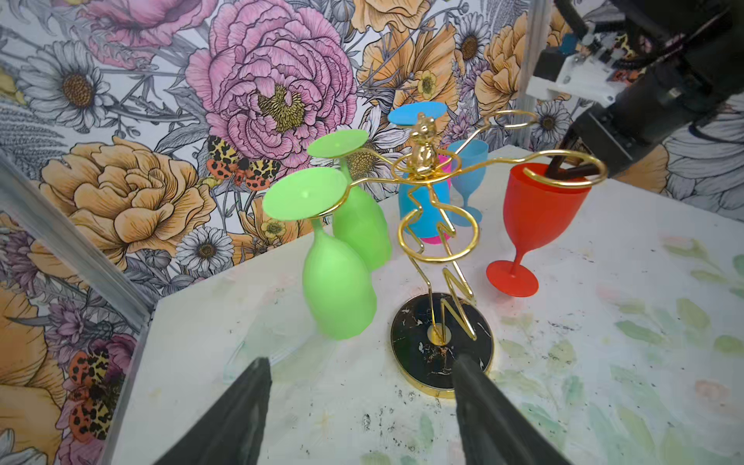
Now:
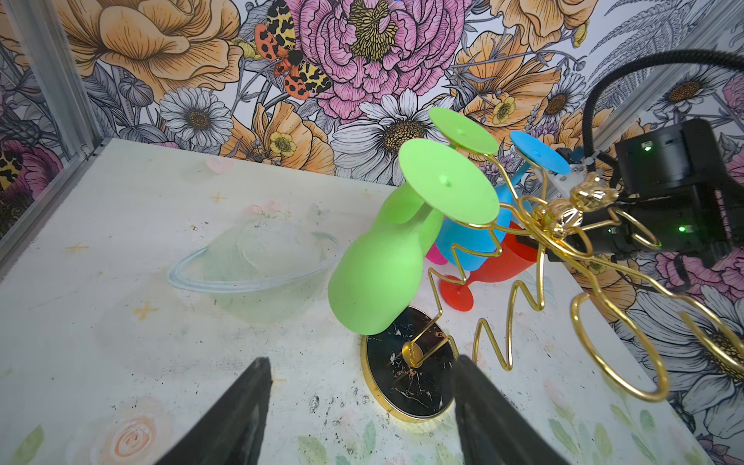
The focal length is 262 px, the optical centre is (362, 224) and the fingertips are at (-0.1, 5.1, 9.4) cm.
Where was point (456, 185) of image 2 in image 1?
[315, 191]
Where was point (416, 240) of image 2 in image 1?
[330, 242]
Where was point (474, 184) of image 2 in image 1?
[330, 181]
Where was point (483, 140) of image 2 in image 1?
[356, 139]
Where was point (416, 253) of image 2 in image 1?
[336, 250]
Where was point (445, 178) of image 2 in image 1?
[306, 192]
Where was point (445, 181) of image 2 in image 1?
[307, 195]
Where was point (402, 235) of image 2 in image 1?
[319, 246]
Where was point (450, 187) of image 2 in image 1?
[310, 196]
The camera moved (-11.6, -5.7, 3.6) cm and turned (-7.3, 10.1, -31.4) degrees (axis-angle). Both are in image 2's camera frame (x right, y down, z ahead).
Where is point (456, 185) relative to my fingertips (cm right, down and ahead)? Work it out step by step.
In image 1: (315, 191)
Lens distortion: small
With the camera's turn undone = (315, 191) rotated by (7.3, -10.1, 31.4) degrees = (301, 122)
Disparity in x = 301 - 456 = -155 px
Pixels from centre = 301 - 362 = -61 px
Depth = (focal length * move right - pixels from centre * move ahead) / disparity = (262 * (-11.6) - (-61) * 3.6) / (-155) = (-3039.2 - (-219.6)) / (-155) = -2819.6 / (-155) = 18.2 cm
Right of the camera ≈ 6.5 cm
Down from the camera ≈ -2.5 cm
From the fingertips = (right, down, depth) - fingertips = (6.5, -2.5, 18.2) - (-0.1, 5.1, 9.4) = (6.6, -7.6, 8.8) cm
Would closing now pinch that exact spot? no
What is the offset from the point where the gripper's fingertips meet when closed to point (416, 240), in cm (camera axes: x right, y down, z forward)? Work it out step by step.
In image 1: (330, 242)
Lens distortion: small
With the camera's turn undone = (330, 242) rotated by (7.3, -10.1, 31.4) degrees = (288, 177)
Disparity in x = 288 - 416 = -128 px
Pixels from centre = 288 - 362 = -74 px
Depth = (focal length * move right - pixels from centre * move ahead) / disparity = (262 * (-11.6) - (-74) * 3.6) / (-128) = (-3039.2 - (-266.4)) / (-128) = -2772.8 / (-128) = 21.7 cm
Right of the camera = (x - centre x) * depth / focal length = (416 - 362) * 21.7 / 262 = 4.5 cm
Down from the camera = (y - centre y) * depth / focal length = (240 - 224) * 21.7 / 262 = 1.3 cm
From the fingertips = (right, down, depth) - fingertips = (4.5, 1.3, 21.7) - (-0.1, 5.1, 9.4) = (4.6, -3.8, 12.3) cm
Would closing now pinch that exact spot? no
